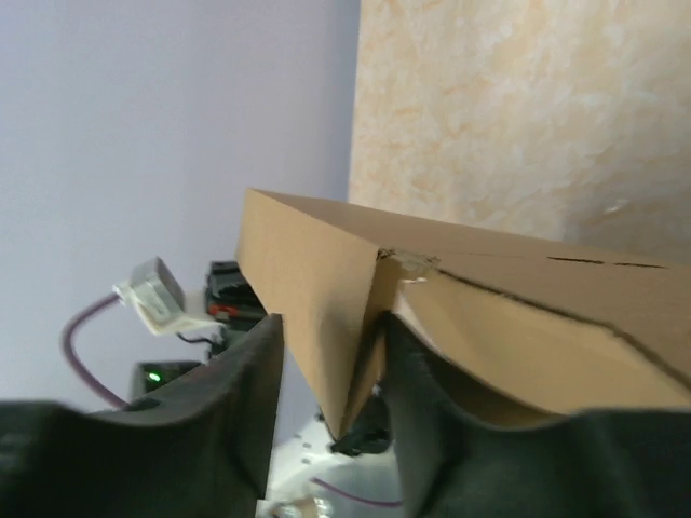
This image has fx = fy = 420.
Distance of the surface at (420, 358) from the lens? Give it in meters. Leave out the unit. 0.100
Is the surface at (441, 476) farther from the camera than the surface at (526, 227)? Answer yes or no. no
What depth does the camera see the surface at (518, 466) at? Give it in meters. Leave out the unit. 0.045
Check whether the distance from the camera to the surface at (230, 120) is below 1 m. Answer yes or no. yes
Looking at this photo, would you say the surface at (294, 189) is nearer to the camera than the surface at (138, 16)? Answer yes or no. no
